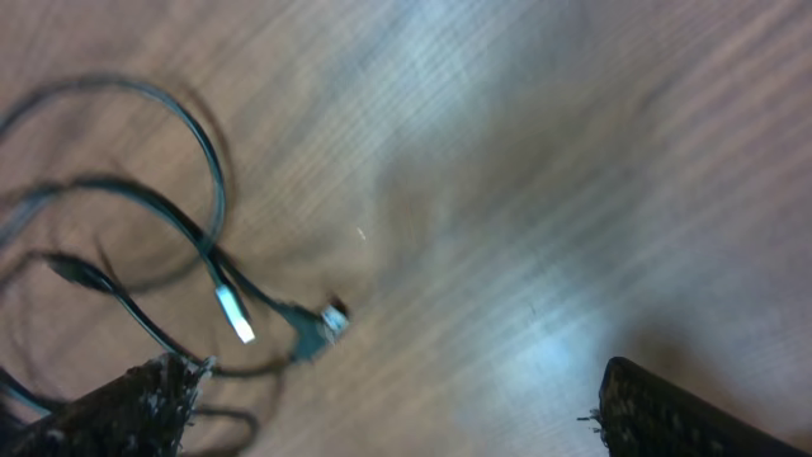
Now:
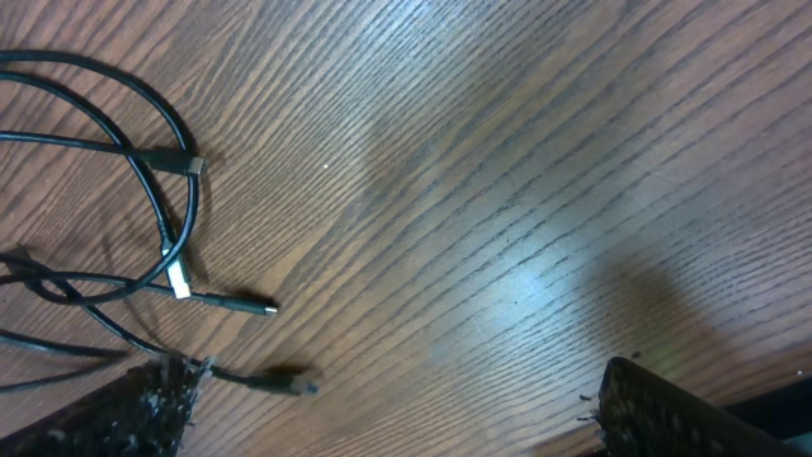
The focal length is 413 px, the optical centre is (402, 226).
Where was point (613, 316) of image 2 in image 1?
hidden
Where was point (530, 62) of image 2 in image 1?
[550, 148]
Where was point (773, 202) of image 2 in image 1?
[786, 277]
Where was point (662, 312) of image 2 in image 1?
[684, 381]
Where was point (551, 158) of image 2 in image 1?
[570, 232]
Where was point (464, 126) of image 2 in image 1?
[489, 202]
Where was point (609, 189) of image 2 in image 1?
[626, 262]
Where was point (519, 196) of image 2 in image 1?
[540, 266]
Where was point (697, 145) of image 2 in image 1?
[708, 223]
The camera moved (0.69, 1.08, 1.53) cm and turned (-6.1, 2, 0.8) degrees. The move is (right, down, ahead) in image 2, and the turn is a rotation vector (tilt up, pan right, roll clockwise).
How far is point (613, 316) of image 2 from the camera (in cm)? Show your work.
Same point in image 1: hidden, so can't triangulate
Depth ≈ 20.5 cm
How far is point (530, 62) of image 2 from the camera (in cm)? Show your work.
Same point in image 1: (550, 148)
Lens distortion: small
With the camera's turn undone = (550, 148) rotated by (6.1, -2, -0.8) degrees = (536, 101)
Disparity in y = 101 − 62 = 39 px
Pixels from centre = 101 − 226 = -125 px
Depth = (focal length × move down − pixels from centre × move ahead) / disparity = (413 × 1.08 − (-125) × 1.53) / 39 = (446.04 − (-191.25)) / 39 = 637.29 / 39 = 16.3 cm
